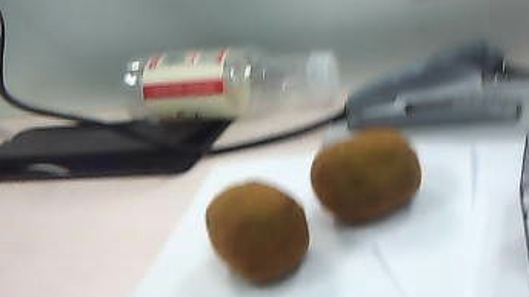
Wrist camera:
Prompt: To grasp the kiwi @ (256, 222), what opening width is needed? Tell me briefly.
Response: From the image, the width of the kiwi @ (256, 222) is estimated at 6 cm.

Prompt: In the actual world, the grey stapler @ (468, 86) is how far from the kiwi @ (256, 222)? Tell me briefly.
Response: The vector from the grey stapler @ (468, 86) to the kiwi @ (256, 222) has a length of 21 cm.

Prompt: the depth at the kiwi @ (256, 222)? Tell me briefly.
Response: Along the camera's viewing axis, the kiwi @ (256, 222) is 40 cm out.

